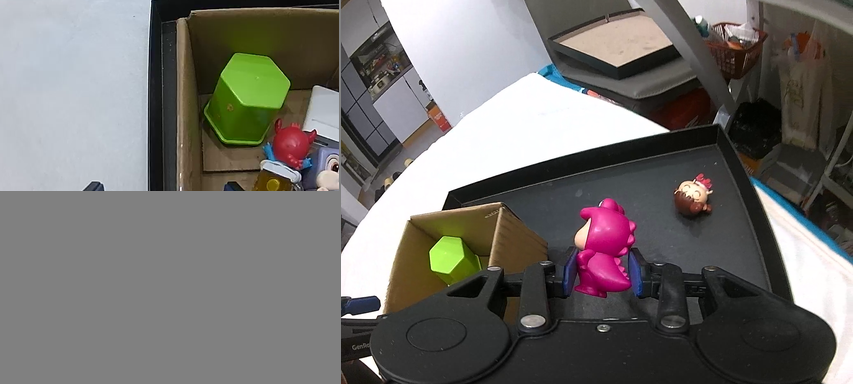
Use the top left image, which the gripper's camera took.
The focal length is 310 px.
Determine the length of the green hexagonal container @ (246, 97). Give it in m.
0.074
Need depth of the tray @ (156, 87) from the camera. Give it in m.
0.279
How do the white block @ (329, 114) and the white cloth @ (24, 66) compare, which is closer to the camera?
white block
How broad is the green hexagonal container @ (246, 97) (m)?
0.048
Between the white cloth @ (24, 66) and the box @ (189, 128), how far is it (m)?
0.281
